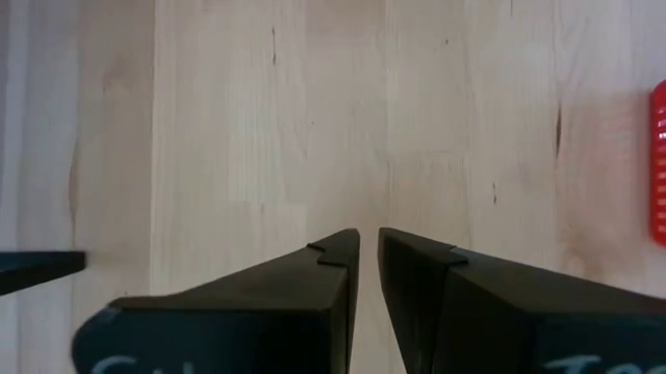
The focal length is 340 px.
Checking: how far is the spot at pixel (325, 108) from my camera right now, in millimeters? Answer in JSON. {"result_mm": 192}
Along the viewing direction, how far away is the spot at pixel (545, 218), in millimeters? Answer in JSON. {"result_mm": 185}
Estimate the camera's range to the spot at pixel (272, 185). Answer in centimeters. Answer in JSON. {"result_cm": 18.8}
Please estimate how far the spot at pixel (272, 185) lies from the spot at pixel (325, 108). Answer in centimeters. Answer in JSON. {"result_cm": 5.3}
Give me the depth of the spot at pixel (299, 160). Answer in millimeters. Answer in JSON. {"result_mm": 189}
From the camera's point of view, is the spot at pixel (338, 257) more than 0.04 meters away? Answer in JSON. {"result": true}
